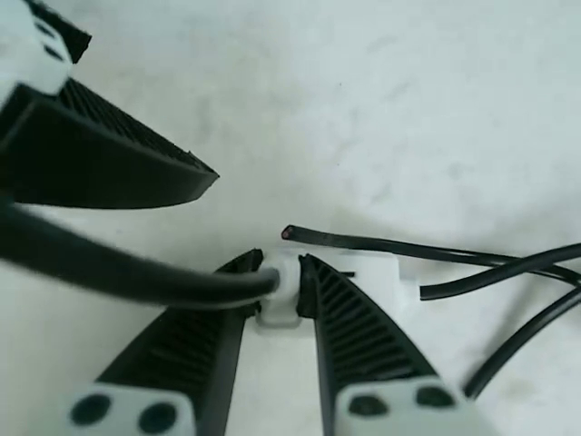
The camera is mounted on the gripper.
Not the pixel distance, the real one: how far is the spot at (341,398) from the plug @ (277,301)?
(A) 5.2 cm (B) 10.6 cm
A
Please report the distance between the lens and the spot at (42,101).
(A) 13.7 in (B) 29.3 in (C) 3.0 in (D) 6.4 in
C
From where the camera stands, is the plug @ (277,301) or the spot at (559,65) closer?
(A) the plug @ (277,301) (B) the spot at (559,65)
A
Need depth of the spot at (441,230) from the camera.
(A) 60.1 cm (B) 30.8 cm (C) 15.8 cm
C
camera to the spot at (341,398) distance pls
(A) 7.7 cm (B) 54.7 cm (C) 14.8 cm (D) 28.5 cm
A
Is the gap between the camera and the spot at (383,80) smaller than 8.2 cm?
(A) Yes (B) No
B
